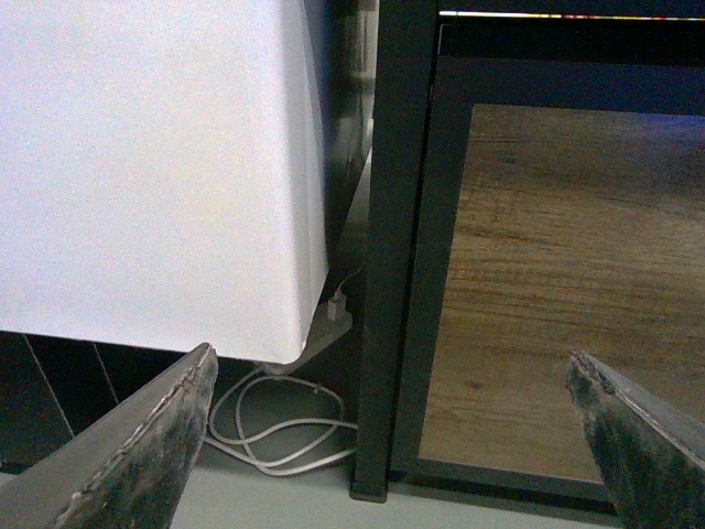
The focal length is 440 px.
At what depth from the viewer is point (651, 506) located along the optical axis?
7.6 centimetres

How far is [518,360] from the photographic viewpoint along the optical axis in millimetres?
429

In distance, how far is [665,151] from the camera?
30.5 centimetres

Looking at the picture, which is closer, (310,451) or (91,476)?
(91,476)

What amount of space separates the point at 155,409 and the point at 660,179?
365mm

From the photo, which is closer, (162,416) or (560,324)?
(162,416)

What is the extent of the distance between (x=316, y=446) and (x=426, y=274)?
0.435m

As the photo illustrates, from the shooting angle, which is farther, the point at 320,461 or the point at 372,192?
the point at 320,461

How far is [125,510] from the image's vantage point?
68 millimetres

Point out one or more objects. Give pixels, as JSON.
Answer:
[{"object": "white cable", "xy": [277, 435]}, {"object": "white cabinet", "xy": [155, 165]}, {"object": "upright post", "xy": [386, 220]}]

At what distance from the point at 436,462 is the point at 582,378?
1.648ft

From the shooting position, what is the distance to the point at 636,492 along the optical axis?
0.079 m

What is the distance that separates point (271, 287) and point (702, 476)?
0.284 metres

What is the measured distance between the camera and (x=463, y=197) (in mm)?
339

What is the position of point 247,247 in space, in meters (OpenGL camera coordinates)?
(-0.072, 0.015, -0.303)

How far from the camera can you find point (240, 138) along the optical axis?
0.261 meters

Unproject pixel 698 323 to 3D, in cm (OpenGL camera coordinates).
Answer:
(30.4, -4.8, -38.1)

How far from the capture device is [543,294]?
383mm
